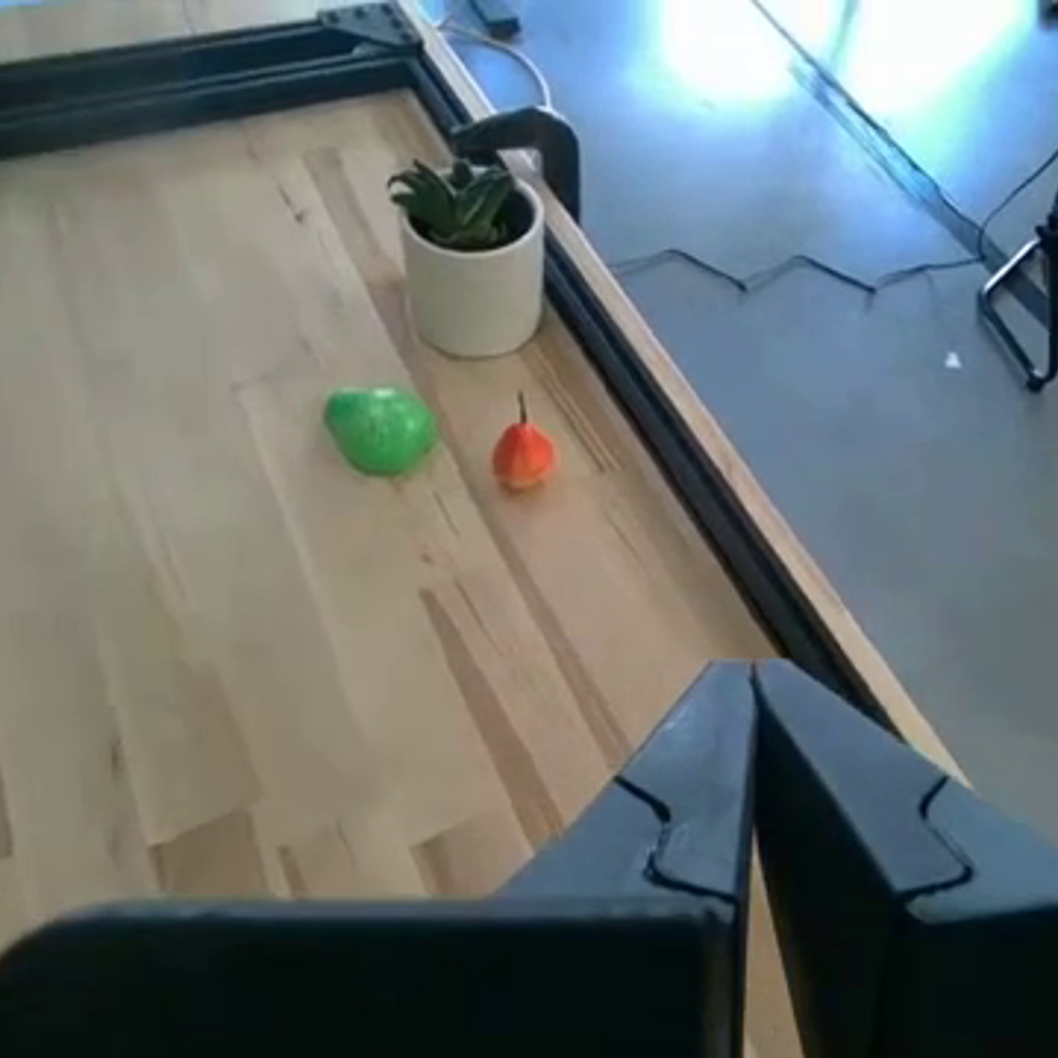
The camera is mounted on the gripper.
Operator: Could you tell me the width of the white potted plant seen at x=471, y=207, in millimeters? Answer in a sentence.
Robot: Measured across, the white potted plant seen at x=471, y=207 comes to 71 millimeters.
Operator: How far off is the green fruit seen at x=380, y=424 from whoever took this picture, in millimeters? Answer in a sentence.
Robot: Measured from the camera, the green fruit seen at x=380, y=424 is 481 millimeters away.
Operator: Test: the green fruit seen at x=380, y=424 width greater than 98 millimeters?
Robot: Nope.
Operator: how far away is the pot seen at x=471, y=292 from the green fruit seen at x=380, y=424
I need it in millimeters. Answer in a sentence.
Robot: Going straight from the green fruit seen at x=380, y=424 to the pot seen at x=471, y=292 covers 85 millimeters.
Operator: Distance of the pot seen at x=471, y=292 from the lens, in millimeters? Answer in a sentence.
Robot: Measured from the camera, the pot seen at x=471, y=292 is 500 millimeters away.
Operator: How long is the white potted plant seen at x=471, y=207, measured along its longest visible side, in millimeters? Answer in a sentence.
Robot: The span of the white potted plant seen at x=471, y=207 along its longest direction is 102 millimeters.
